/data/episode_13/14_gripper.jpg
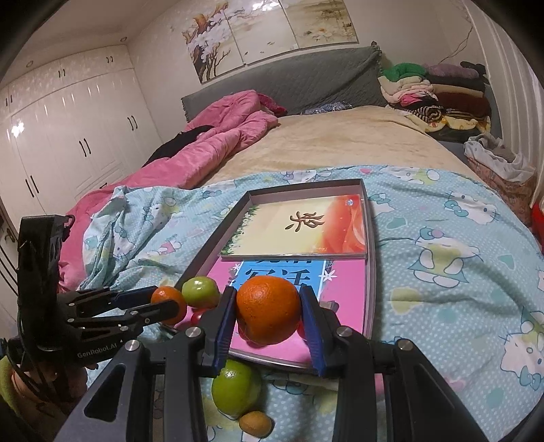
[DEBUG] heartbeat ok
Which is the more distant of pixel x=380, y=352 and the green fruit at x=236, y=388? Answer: green fruit at x=236, y=388
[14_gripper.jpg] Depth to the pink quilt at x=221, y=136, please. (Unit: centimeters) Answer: 85.2
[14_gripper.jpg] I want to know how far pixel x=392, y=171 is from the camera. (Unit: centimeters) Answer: 36.5
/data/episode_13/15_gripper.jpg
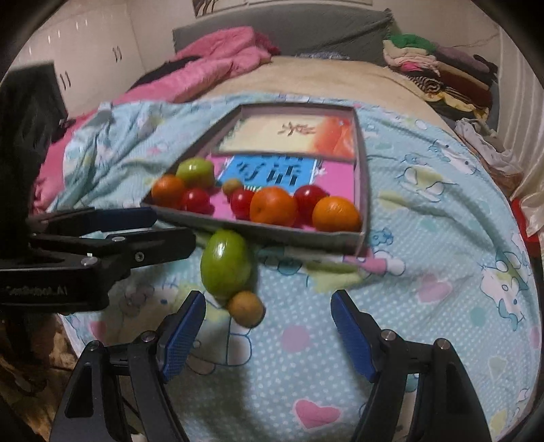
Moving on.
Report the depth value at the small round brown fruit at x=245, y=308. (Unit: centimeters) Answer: 15.2
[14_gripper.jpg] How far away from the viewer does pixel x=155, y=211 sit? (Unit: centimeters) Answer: 47.3
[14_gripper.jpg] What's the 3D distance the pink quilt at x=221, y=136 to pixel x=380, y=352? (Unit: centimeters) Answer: 97.3
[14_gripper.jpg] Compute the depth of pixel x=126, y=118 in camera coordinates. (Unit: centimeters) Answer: 185.5
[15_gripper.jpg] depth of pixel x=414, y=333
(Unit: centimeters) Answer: 12.1
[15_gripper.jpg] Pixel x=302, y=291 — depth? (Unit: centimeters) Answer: 16.1
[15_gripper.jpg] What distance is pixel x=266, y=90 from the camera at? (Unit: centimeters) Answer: 49.3
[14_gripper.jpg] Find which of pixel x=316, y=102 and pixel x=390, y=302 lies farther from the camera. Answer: pixel x=316, y=102
